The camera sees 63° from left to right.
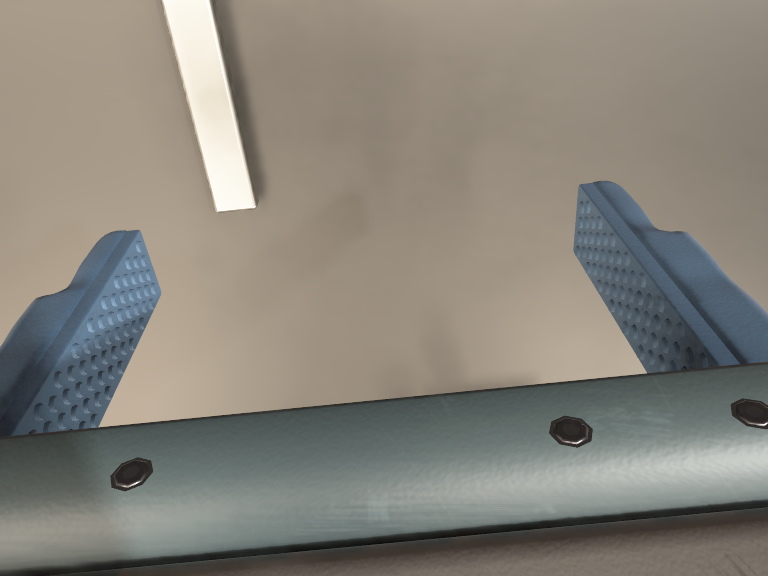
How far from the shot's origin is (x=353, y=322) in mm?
300

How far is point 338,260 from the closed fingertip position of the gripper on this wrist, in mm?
120

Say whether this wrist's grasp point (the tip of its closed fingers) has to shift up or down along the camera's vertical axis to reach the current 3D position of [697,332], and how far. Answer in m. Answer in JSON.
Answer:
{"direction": "down", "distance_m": 0.020}

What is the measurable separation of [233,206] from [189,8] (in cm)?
7.6

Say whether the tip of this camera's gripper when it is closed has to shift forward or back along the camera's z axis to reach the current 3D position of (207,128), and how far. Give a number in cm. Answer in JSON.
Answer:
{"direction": "forward", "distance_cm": 7.7}

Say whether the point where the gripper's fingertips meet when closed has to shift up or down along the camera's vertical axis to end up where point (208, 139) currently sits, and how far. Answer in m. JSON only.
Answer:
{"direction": "up", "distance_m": 0.045}

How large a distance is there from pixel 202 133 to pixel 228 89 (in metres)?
0.02

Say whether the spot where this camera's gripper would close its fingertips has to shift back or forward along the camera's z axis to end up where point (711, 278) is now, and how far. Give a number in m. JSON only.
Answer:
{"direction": "back", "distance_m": 0.047}

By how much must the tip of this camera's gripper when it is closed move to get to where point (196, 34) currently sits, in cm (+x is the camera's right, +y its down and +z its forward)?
(-6.1, -7.8, 5.9)

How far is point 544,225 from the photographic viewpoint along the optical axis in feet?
0.91

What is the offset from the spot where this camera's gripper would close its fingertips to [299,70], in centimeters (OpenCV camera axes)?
(-2.7, -7.0, 7.4)

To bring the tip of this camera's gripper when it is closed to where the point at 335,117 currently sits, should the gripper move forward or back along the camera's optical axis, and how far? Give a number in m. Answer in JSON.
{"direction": "forward", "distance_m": 0.084}

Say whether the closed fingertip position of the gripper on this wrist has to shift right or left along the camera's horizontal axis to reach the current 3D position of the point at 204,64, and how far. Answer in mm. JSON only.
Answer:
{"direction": "left", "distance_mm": 60}

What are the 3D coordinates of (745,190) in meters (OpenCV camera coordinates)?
(0.157, -0.042, 0.271)

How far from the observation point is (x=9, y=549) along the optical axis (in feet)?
0.21

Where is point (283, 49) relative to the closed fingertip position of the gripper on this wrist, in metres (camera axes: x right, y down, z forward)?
(-0.032, -0.077, 0.070)

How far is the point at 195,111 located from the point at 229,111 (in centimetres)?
1.3

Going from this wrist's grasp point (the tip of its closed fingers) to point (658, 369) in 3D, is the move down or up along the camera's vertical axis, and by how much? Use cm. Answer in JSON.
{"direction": "down", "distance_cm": 2.8}

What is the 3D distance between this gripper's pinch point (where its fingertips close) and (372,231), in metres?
0.11

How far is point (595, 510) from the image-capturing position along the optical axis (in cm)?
6.2
